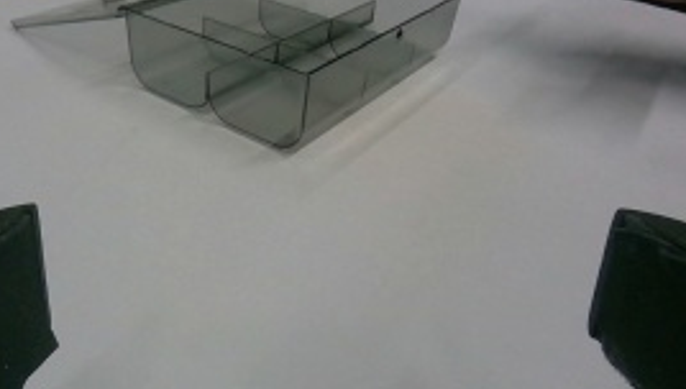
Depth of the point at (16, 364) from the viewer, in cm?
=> 7.4 centimeters
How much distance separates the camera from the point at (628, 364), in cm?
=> 8.6 centimeters
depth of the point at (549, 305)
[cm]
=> 22.3 centimeters
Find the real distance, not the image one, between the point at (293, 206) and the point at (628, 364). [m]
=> 0.175 meters
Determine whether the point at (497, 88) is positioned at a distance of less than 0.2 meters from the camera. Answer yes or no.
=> no
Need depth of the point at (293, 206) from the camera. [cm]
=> 24.8 centimeters
